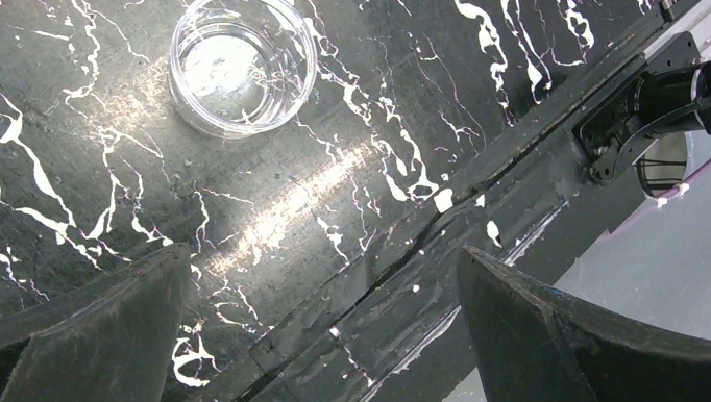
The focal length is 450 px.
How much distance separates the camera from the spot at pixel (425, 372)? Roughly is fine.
Estimated at 0.38m.
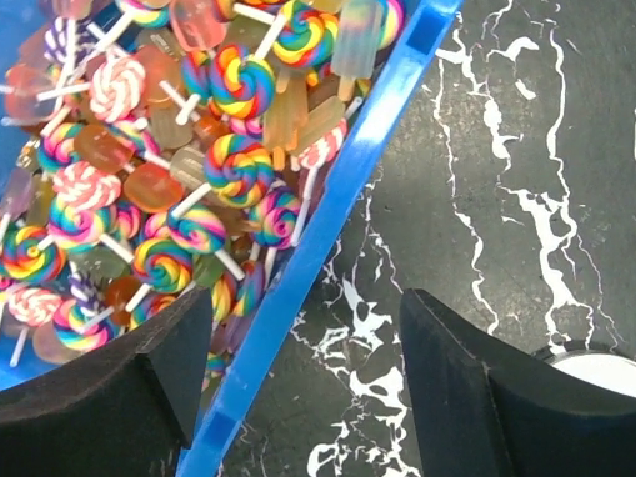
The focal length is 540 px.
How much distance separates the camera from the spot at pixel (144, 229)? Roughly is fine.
Estimated at 0.22m.
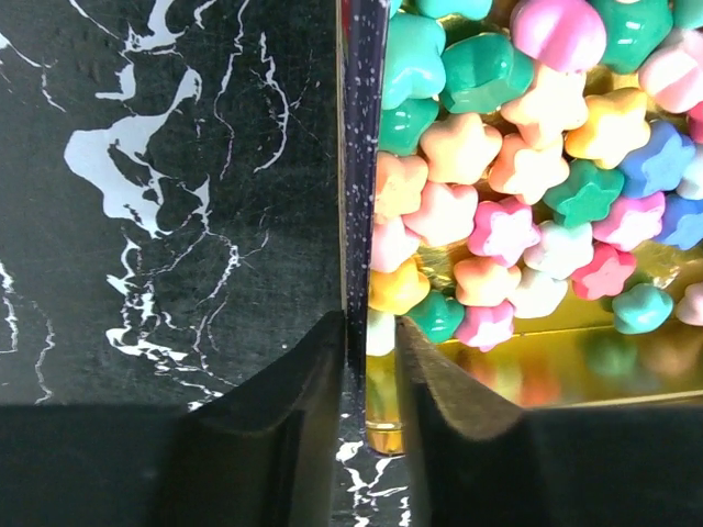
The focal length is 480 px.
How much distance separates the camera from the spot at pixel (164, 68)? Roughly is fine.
Estimated at 0.13m.
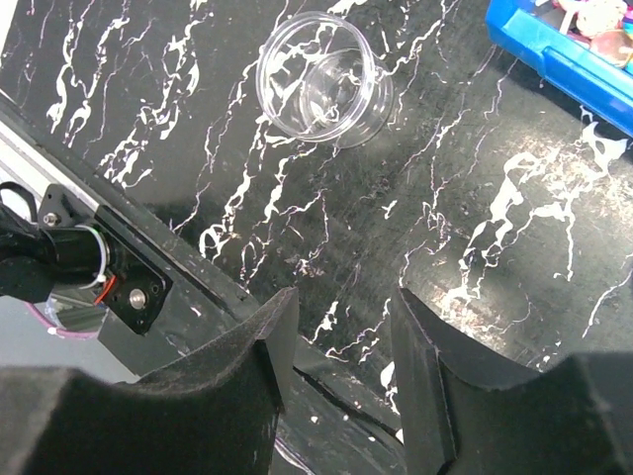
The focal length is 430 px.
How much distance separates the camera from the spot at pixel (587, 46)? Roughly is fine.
Estimated at 0.23m.
